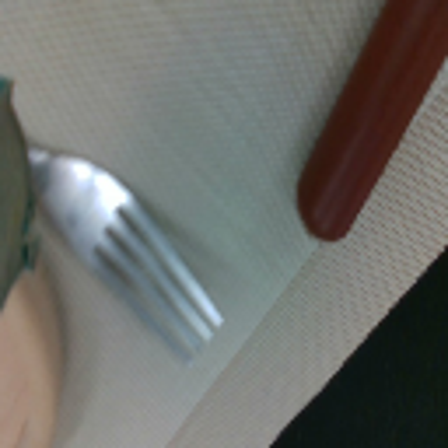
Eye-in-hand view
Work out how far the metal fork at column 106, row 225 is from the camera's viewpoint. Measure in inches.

5.3 inches.

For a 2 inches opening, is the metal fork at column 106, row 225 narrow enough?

Yes.

